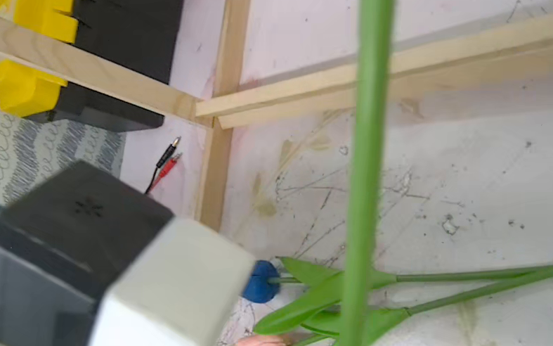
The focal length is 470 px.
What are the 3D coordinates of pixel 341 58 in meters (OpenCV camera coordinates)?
(0.055, -0.086, 0.408)

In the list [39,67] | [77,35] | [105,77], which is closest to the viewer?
[39,67]

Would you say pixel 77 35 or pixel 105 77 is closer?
pixel 105 77

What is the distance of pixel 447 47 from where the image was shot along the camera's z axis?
275mm

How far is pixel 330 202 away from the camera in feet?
1.24

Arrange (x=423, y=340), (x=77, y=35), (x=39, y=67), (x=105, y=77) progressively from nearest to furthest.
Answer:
1. (x=423, y=340)
2. (x=39, y=67)
3. (x=105, y=77)
4. (x=77, y=35)

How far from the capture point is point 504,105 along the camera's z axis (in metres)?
0.29

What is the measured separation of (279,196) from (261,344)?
5.10 inches

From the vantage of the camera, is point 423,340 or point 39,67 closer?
point 423,340

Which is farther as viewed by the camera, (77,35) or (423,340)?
(77,35)

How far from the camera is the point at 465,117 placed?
0.31 m

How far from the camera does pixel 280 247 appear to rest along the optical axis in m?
0.41

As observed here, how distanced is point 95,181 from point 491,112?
26.0cm

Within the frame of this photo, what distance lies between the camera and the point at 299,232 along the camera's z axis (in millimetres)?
396

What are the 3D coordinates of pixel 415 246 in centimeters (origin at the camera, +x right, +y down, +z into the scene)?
(9.4, 4.7, 31.1)

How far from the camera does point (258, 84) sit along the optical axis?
49.0 cm

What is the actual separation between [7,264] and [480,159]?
0.27 meters

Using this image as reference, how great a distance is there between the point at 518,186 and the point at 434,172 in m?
0.06

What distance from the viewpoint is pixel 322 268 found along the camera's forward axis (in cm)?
35.5

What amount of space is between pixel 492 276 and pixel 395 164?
104 mm

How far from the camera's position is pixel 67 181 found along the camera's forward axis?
9.9cm

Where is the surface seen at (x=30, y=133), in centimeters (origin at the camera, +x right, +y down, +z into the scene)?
(-33.8, -4.6, 67.8)

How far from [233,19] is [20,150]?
1.183 feet
